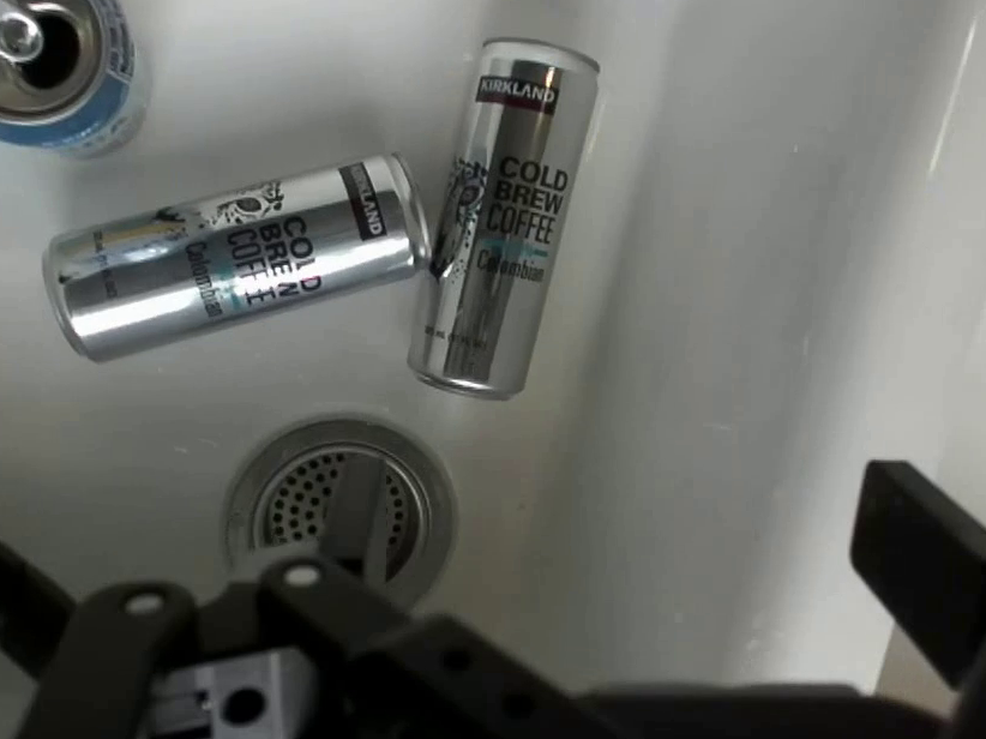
For my lab report, what is the width of the crosswise silver can at (x=536, y=78), in m?
About 0.055 meters across.

For my depth test, please say which of the sink basin and the crosswise silver can at (x=536, y=78) is the farther object.
The more distant is the crosswise silver can.

Length of the crosswise silver can at (x=536, y=78), in m?
It comes to about 0.159 meters.

What's the range from the camera to the blue-and-silver can at (x=25, y=42), in m?
I'd estimate 0.286 meters.

